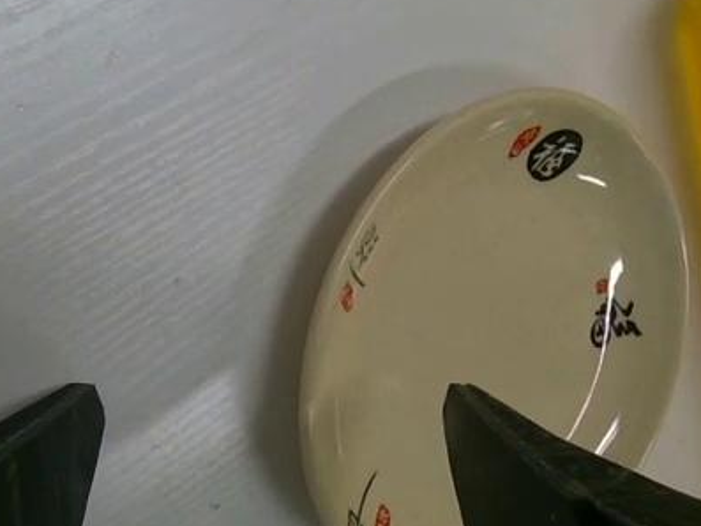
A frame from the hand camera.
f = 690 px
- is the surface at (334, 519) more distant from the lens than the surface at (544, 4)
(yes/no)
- No
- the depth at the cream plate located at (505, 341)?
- 0.210m
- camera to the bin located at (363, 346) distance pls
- I don't see any bin in this image.
